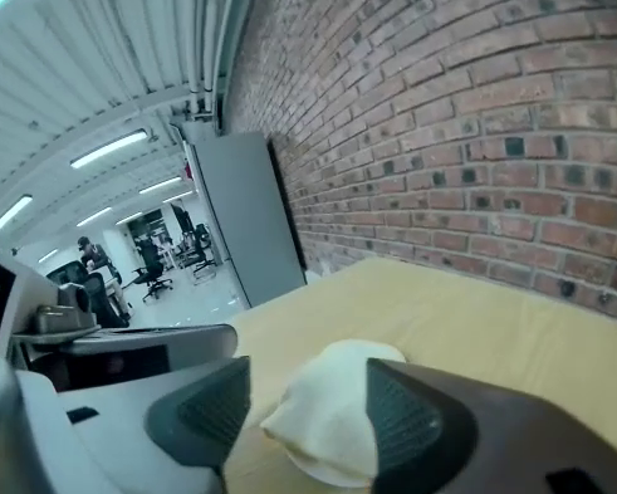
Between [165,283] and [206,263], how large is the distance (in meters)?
1.36

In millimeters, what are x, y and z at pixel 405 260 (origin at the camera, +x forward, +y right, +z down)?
(680, 368, 46)

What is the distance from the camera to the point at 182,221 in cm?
396.0

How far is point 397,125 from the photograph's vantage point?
1.718 ft

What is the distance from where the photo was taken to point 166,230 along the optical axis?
4.46m

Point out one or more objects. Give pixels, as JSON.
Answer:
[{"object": "white plate", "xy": [323, 473]}]

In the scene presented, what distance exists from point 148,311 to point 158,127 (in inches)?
134.99

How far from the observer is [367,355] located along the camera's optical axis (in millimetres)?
205

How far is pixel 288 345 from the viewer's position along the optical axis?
276 mm

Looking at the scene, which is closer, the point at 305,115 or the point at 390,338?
the point at 390,338

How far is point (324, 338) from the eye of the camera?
0.27 metres

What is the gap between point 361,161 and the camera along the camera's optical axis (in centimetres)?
71.8

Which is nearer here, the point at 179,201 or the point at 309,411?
the point at 309,411

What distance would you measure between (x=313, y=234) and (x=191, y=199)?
4672 millimetres

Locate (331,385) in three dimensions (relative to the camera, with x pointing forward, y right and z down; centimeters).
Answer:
(17.6, 2.6, 15.1)

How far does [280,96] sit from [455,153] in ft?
3.58

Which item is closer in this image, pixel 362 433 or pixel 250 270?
pixel 362 433

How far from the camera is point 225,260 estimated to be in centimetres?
133.8
